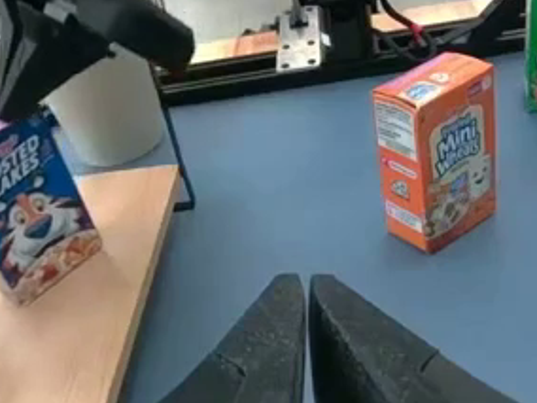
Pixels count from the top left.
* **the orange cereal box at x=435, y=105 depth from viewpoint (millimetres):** 381
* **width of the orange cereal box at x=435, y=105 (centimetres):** 8.1
